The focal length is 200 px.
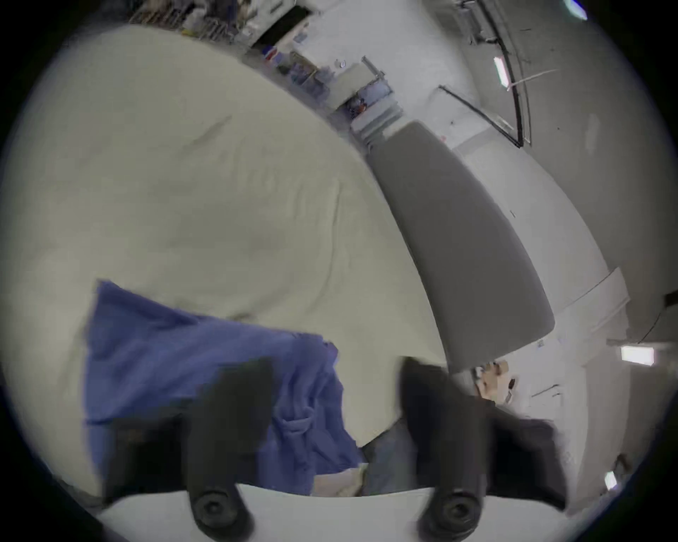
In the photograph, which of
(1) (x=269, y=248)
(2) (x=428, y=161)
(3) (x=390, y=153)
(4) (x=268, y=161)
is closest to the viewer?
(1) (x=269, y=248)

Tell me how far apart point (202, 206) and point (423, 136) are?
51.81 inches

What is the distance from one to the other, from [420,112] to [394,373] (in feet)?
29.06

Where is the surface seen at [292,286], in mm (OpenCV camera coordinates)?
(-75, 24, 314)

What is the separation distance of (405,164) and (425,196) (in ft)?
0.95

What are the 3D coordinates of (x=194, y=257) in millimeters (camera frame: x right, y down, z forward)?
(-178, -18, 205)

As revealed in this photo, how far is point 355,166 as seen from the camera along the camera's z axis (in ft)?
3.35

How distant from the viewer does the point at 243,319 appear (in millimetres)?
227

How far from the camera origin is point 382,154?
47.69 inches

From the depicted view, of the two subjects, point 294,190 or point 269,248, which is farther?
point 294,190

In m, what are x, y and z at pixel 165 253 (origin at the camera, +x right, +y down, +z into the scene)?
(-0.202, -0.021, 0.175)

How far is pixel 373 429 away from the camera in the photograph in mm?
288

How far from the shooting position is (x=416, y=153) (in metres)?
1.03

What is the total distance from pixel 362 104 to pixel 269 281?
8.49 metres

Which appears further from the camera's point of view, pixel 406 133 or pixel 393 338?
pixel 406 133

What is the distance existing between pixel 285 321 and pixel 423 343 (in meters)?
0.53

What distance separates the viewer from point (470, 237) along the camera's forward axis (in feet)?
2.47

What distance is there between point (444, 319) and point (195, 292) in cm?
85.8

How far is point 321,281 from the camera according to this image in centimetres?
37.2

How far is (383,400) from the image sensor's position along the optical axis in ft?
1.14

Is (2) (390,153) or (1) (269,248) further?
(2) (390,153)

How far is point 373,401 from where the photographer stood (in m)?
0.33

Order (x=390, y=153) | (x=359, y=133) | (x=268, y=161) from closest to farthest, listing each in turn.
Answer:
1. (x=268, y=161)
2. (x=390, y=153)
3. (x=359, y=133)
